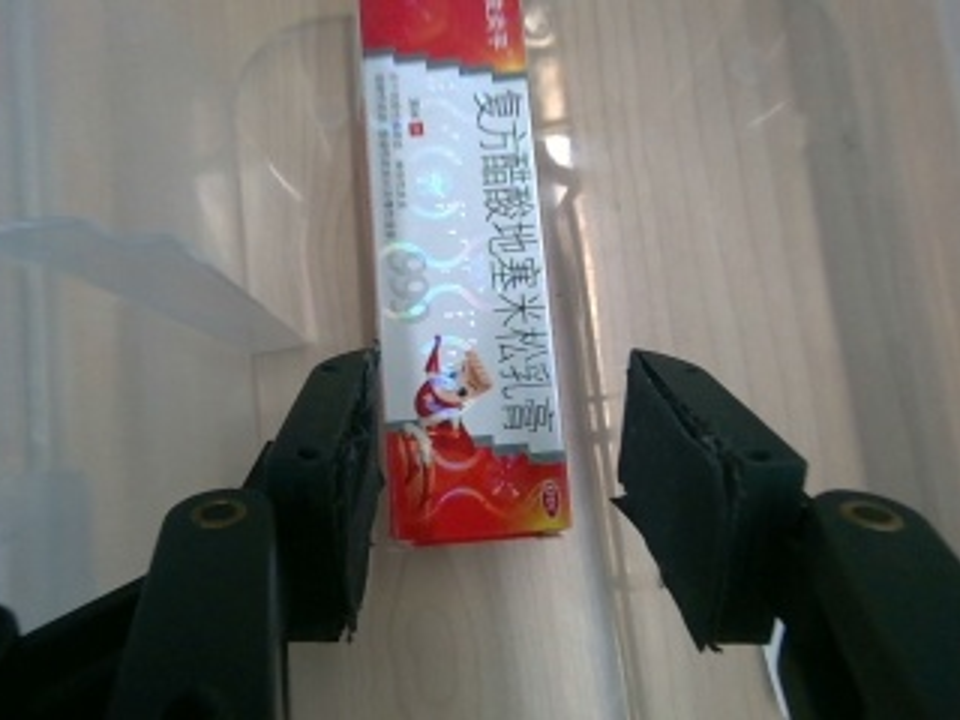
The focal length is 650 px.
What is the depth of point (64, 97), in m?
0.184
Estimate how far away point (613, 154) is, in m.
0.182
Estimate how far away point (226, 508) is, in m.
0.069
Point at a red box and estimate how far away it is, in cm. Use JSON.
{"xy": [463, 271], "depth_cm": 14.9}
